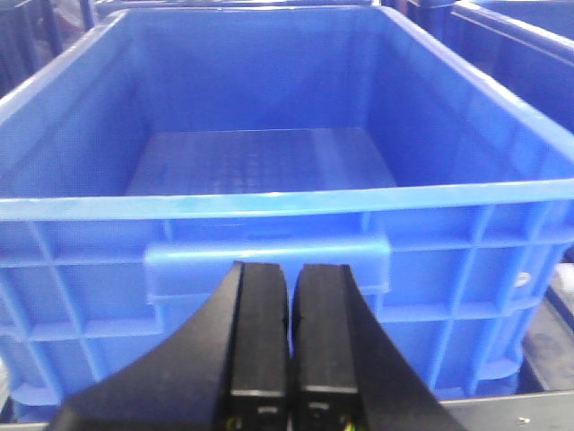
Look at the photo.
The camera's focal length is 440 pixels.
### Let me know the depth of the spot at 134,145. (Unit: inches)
19.8

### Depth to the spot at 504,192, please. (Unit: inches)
7.5

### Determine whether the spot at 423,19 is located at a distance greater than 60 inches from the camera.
no

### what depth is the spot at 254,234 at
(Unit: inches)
7.7

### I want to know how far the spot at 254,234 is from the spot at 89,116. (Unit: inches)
9.9

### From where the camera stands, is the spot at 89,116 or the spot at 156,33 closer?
spot at 89,116

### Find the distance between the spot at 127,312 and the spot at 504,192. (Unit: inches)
7.3

